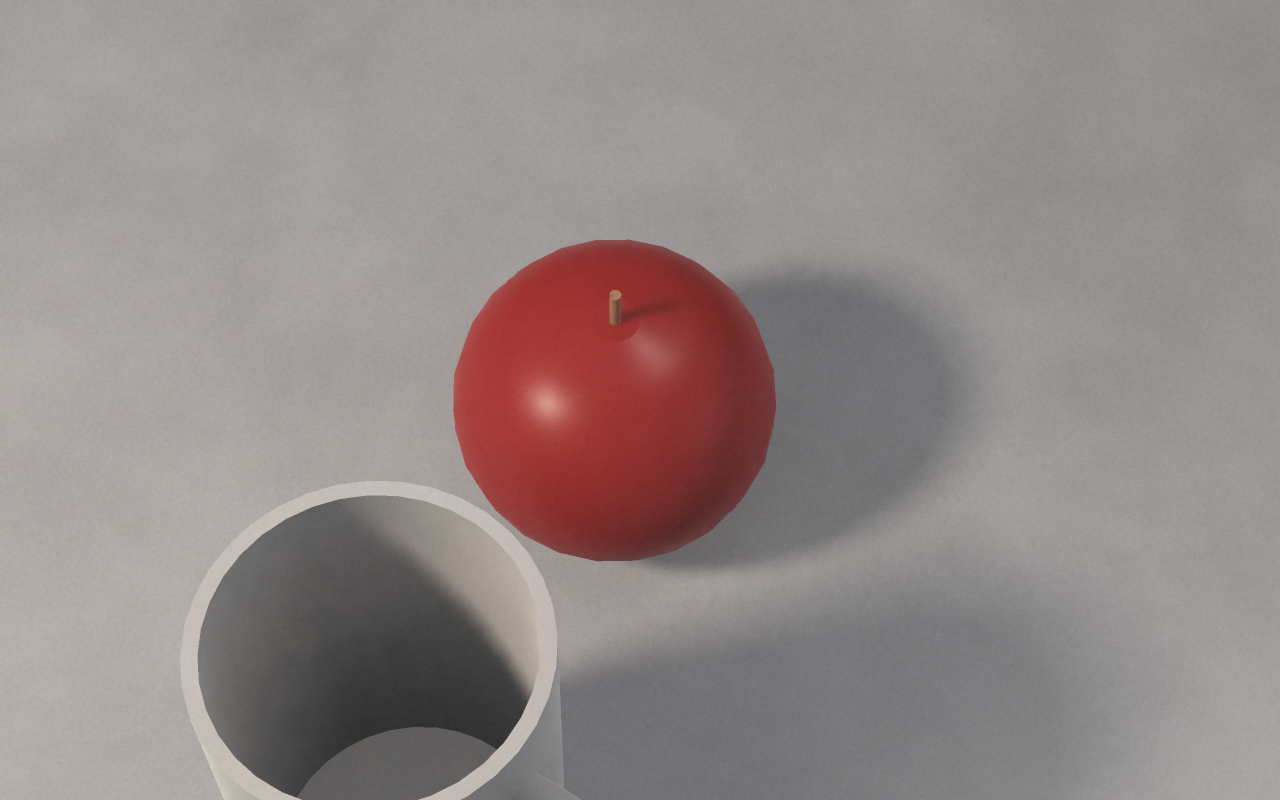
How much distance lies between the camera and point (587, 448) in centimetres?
47.4

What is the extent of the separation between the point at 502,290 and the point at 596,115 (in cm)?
10.9

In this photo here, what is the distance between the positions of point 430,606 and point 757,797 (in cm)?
9.8

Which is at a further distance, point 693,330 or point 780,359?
point 780,359

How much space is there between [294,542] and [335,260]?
6.69 inches

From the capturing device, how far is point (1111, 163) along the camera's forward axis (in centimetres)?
58.6

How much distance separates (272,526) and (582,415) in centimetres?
9.3

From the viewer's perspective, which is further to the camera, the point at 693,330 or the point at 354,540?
the point at 693,330

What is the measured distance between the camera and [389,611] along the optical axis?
44.6 cm

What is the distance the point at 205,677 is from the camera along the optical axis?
0.395m

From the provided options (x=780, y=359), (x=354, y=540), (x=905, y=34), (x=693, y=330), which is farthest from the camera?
(x=905, y=34)

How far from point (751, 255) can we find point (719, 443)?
0.329ft

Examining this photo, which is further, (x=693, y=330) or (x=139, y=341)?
(x=139, y=341)

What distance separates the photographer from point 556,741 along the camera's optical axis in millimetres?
411

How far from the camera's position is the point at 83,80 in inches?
23.44

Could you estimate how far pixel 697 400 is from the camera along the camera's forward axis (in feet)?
1.564

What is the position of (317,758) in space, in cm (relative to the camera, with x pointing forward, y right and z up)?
(48.9, -7.1, -7.9)

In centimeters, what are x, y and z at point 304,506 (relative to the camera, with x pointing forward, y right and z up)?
(40.2, -6.1, -1.9)

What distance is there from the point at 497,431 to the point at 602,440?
25mm

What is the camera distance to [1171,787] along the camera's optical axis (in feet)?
1.635

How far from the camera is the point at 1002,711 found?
0.507m

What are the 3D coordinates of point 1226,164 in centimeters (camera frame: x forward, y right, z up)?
(58.7, 15.5, 6.2)

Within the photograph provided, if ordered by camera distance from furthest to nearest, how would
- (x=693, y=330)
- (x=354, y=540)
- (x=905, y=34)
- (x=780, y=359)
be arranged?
(x=905, y=34) > (x=780, y=359) > (x=693, y=330) > (x=354, y=540)
